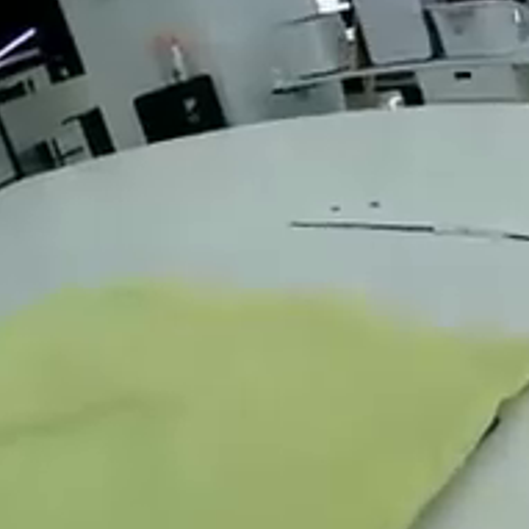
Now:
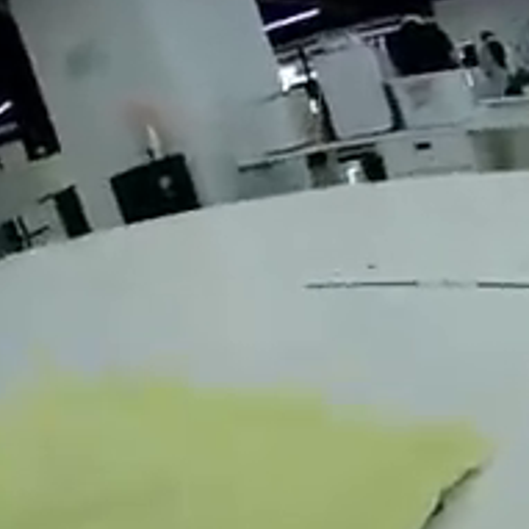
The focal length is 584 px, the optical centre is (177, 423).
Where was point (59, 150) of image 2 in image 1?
[83, 72]
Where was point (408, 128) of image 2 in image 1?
[448, 57]
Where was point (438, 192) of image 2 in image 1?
[481, 120]
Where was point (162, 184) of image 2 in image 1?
[186, 105]
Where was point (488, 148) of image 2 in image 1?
out of view
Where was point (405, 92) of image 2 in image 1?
[446, 19]
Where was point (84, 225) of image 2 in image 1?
[109, 145]
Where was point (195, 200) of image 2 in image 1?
[222, 121]
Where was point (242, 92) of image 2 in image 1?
[273, 15]
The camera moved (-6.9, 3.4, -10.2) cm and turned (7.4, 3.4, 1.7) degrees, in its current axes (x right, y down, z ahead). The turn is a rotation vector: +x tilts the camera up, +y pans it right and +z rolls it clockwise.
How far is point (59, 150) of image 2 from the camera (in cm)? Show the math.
Match in image 1: (83, 72)
Lens distortion: too large to triangulate
Depth ≈ 335.0 cm
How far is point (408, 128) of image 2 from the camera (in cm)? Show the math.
Match in image 1: (448, 57)
Lens distortion: too large to triangulate
Depth ≈ 205.2 cm
